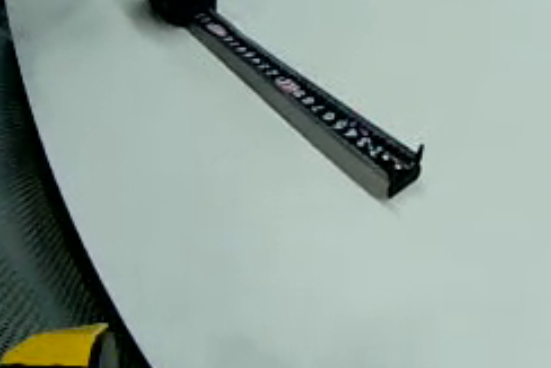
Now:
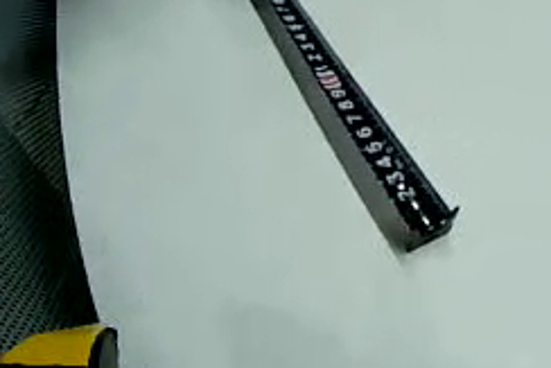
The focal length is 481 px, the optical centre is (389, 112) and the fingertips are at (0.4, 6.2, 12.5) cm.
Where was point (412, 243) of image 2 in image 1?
[392, 188]
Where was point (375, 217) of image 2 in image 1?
[353, 177]
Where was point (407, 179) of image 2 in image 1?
[374, 141]
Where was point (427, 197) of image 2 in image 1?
[395, 149]
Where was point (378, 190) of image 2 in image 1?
[352, 155]
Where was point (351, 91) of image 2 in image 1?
[309, 90]
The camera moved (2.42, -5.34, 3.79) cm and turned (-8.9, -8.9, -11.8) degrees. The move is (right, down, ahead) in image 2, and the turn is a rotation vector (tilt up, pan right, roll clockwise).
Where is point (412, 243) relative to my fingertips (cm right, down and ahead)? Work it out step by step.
Match in image 1: (392, 188)
Lens distortion: small
Corrected for the turn = (392, 188) rotated by (8.9, 8.9, 11.8) degrees = (458, 120)
Shift in y = 120 - 243 = -123 px
Pixels from centre = 120 - 112 = 8 px
Depth = (focal length * move down - pixels from centre * move ahead) / shift = (481 * (-5.34) - 8 * 3.79) / (-123) = (-2568.54 - 30.32) / (-123) = -2598.86 / (-123) = 21.1 cm
Right of the camera: about 1.0 cm
Down from the camera: about 5.9 cm
Offset = (right, down, depth) - fingertips = (1.0, 5.9, 21.1) - (0.4, 6.2, 12.5) = (0.6, -0.3, 8.6) cm
Would closing now pinch that exact spot? no
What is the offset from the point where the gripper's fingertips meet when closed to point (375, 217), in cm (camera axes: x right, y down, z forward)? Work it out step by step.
Match in image 1: (353, 177)
Lens distortion: small
Corrected for the turn = (353, 177) rotated by (8.9, 8.9, 11.8) degrees = (423, 101)
Shift in y = 101 - 217 = -116 px
Pixels from centre = 101 - 112 = -11 px
Depth = (focal length * move down - pixels from centre * move ahead) / shift = (481 * (-5.34) - (-11) * 3.79) / (-116) = (-2568.54 - (-41.69)) / (-116) = -2526.85 / (-116) = 21.8 cm
Right of the camera = (x - centre x) * depth / focal length = (375 - 389) * 21.8 / 481 = -0.6 cm
Down from the camera = (y - centre y) * depth / focal length = (217 - 112) * 21.8 / 481 = 4.8 cm
Offset = (right, down, depth) - fingertips = (-0.6, 4.8, 21.8) - (0.4, 6.2, 12.5) = (-1.0, -1.4, 9.3) cm
Would closing now pinch that exact spot? no
